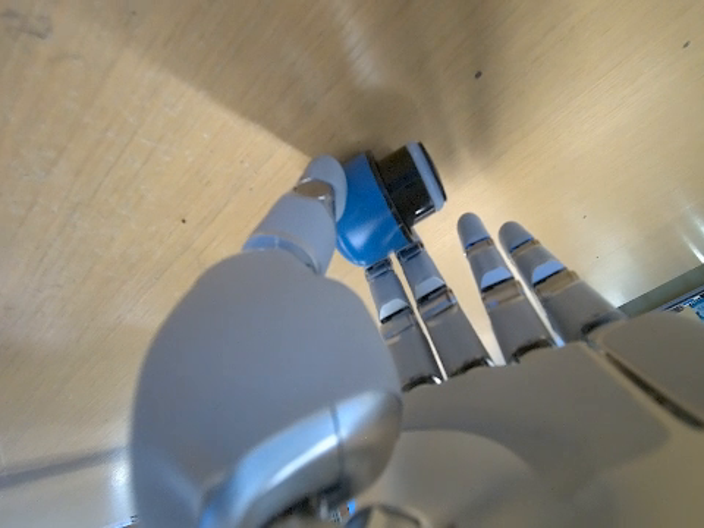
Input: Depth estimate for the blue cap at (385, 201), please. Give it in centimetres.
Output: The camera is 12.4 centimetres from the blue cap at (385, 201).
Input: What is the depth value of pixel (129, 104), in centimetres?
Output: It's roughly 11.5 centimetres from the lens.
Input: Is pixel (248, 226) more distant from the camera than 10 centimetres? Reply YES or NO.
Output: YES
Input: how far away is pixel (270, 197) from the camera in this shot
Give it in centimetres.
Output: Pixel (270, 197) sits about 16.2 centimetres away.
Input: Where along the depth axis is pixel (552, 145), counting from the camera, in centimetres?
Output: Roughly 19.5 centimetres from the viewpoint.
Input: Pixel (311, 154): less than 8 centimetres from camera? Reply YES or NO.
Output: NO
